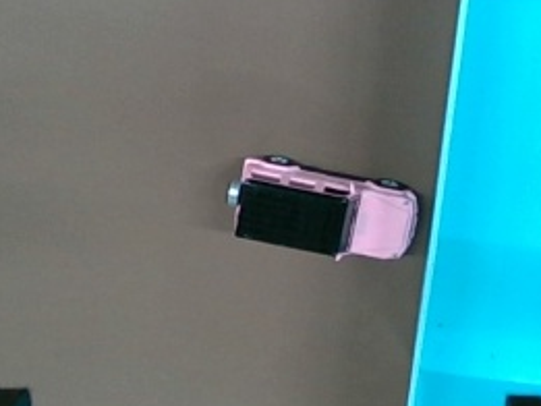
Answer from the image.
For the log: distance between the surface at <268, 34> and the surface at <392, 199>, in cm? Estimated: 14 cm.
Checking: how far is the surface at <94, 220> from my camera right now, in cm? It's roughly 59 cm from the lens.
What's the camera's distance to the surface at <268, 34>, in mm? The camera is 532 mm from the surface at <268, 34>.
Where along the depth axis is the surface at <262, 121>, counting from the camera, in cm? I'd say 55 cm.
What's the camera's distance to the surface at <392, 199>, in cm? The camera is 52 cm from the surface at <392, 199>.
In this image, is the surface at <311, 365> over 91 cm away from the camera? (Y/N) N
